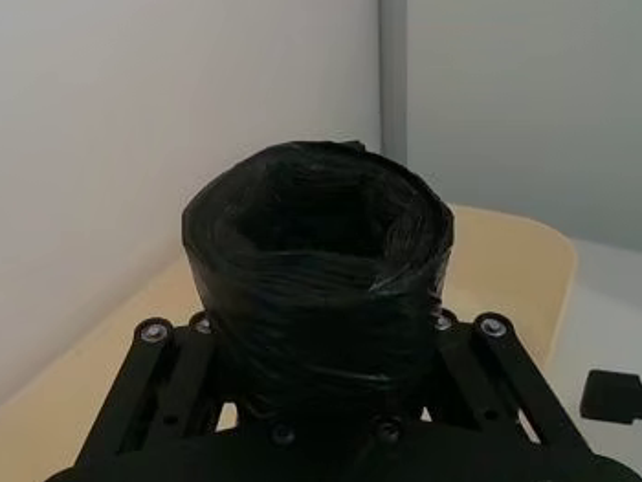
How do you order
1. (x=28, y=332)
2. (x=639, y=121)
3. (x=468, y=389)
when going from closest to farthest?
(x=468, y=389) < (x=28, y=332) < (x=639, y=121)

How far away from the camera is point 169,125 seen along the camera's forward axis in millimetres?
497

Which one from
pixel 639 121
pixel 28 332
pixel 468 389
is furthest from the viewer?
pixel 639 121

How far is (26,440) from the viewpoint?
0.41 m

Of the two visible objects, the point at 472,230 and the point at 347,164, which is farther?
the point at 472,230

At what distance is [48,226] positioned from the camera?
17.00 inches

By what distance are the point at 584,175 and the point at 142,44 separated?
452mm

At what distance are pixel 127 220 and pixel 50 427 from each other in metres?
0.14

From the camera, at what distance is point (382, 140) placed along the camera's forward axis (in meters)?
0.81

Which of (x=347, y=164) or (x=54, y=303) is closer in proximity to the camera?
(x=347, y=164)

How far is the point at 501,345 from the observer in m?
0.16

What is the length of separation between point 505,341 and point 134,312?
0.36 metres

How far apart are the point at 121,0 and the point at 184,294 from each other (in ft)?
0.68

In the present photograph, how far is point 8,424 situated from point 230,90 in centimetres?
28.2

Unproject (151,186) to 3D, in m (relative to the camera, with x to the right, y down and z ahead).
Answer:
(-0.119, -0.039, 0.501)

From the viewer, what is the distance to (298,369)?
0.14 meters

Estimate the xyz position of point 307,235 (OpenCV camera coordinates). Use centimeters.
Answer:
(-0.3, -0.1, 15.9)

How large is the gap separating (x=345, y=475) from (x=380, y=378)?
2.1 cm

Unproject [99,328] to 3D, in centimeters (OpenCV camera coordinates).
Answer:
(-14.0, 5.6, 45.6)

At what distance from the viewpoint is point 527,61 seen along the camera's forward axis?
0.66 metres

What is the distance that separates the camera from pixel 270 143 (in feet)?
2.02

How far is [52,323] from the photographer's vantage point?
0.46m

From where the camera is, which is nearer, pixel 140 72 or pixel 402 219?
pixel 402 219
